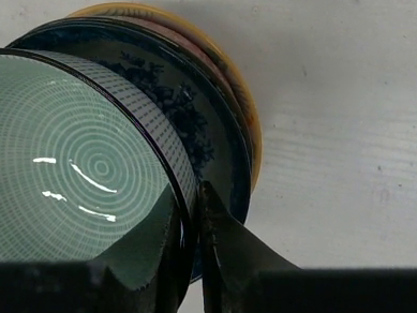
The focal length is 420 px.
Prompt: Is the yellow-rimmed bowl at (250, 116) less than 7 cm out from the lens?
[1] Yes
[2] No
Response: 2

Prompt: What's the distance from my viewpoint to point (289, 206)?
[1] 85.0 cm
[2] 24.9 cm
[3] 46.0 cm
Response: 2

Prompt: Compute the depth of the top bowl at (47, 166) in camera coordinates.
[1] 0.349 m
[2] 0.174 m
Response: 2

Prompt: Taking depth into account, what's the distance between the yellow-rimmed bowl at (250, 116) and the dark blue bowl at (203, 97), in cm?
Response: 3.2 cm

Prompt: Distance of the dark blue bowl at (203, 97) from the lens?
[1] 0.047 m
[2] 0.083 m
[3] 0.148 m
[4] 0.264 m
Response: 3

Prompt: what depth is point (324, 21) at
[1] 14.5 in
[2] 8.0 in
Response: 2

